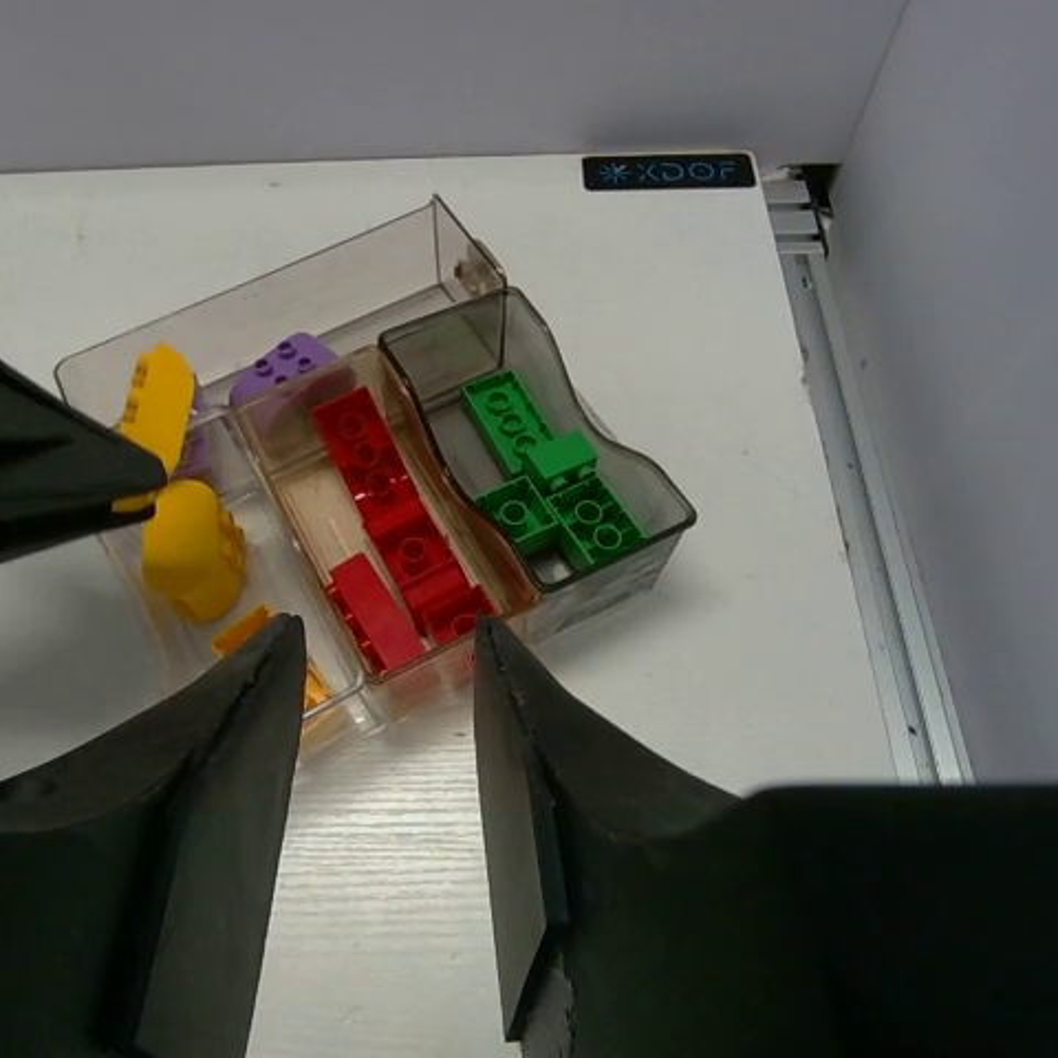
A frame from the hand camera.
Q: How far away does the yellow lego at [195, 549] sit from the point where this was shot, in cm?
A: 40.4 cm
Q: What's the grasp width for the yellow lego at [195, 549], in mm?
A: 47 mm
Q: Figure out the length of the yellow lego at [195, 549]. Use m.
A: 0.068 m
